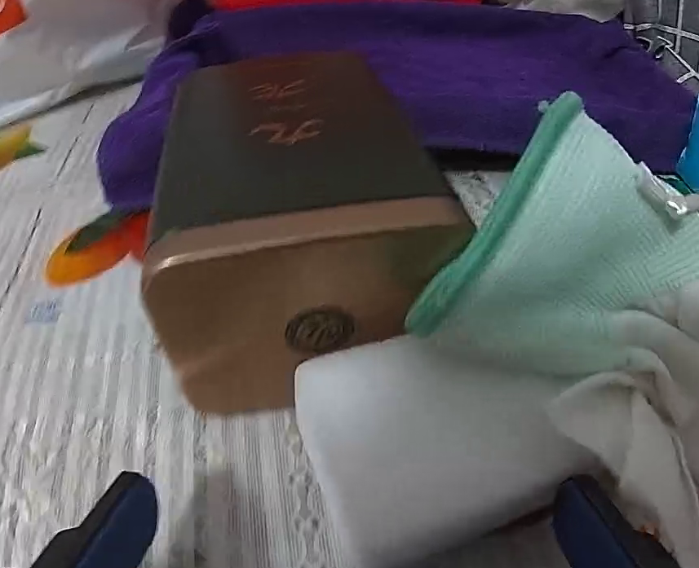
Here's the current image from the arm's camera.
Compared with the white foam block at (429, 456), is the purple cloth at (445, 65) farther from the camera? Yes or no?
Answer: yes
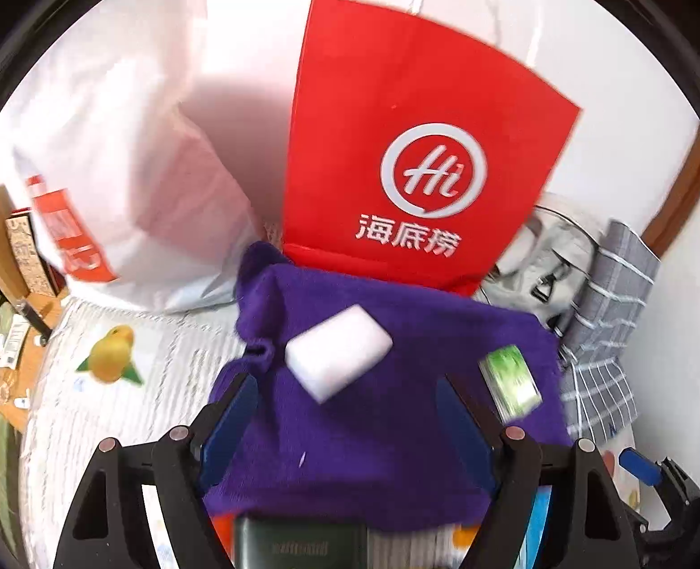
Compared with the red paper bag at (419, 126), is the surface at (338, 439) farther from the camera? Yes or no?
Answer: yes
